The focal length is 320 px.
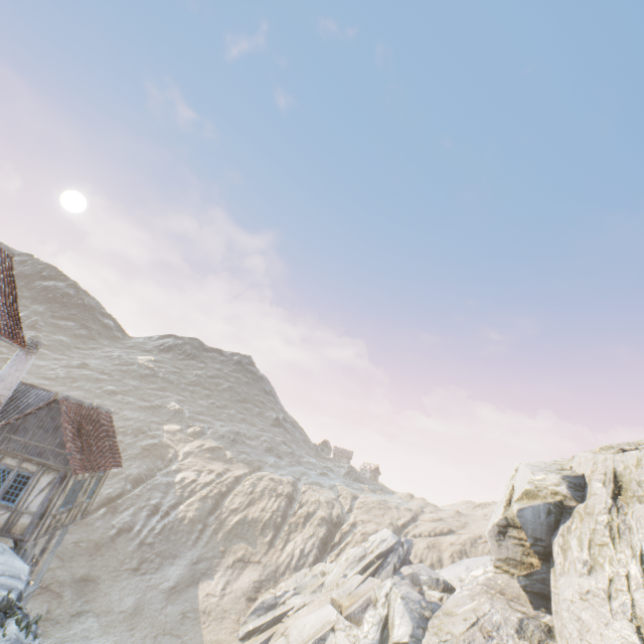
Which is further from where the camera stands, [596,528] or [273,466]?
[273,466]

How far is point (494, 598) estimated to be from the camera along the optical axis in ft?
73.3

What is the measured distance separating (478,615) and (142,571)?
30.4m

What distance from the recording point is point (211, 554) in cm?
3631

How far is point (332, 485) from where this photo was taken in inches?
2530

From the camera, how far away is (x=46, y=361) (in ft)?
232

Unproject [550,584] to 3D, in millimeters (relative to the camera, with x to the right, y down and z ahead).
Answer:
(14352, 16434, 20188)

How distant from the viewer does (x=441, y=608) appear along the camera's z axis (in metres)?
23.8

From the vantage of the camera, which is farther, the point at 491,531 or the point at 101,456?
the point at 491,531

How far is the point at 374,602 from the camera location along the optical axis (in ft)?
86.1

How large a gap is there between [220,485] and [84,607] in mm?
23450

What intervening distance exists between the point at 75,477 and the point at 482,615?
2606 cm

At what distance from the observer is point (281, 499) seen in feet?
162

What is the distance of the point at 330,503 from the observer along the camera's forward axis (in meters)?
52.2

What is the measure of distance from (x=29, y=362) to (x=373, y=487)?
237ft

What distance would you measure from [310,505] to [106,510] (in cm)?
2713

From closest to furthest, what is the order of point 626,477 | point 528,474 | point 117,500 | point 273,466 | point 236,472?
point 626,477
point 528,474
point 117,500
point 236,472
point 273,466

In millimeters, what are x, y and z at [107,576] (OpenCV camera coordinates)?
(-19901, 23536, 29828)

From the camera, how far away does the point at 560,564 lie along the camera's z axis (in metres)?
19.2

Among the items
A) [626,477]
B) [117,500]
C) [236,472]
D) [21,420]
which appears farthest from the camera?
[236,472]

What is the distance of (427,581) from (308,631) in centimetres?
1049

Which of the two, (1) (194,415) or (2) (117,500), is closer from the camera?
(2) (117,500)

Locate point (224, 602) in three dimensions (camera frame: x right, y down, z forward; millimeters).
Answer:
(-9311, 26871, 30875)
